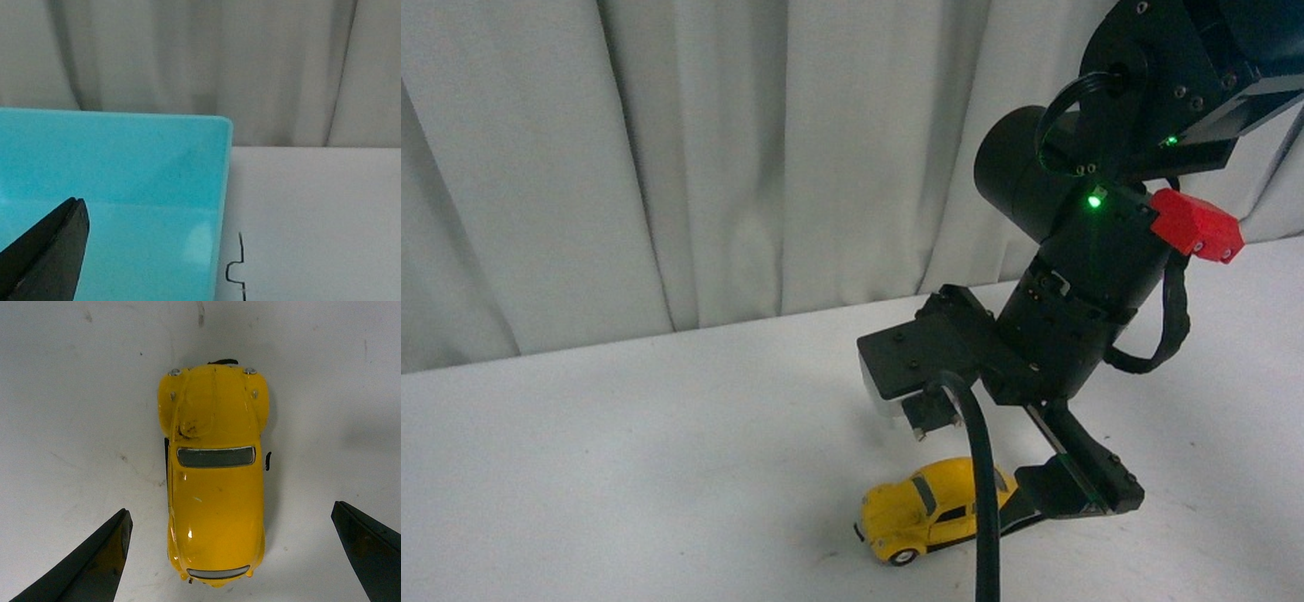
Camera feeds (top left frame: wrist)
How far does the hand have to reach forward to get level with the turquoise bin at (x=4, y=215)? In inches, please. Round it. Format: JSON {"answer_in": 10}
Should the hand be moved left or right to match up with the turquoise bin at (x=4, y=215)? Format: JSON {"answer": "left"}
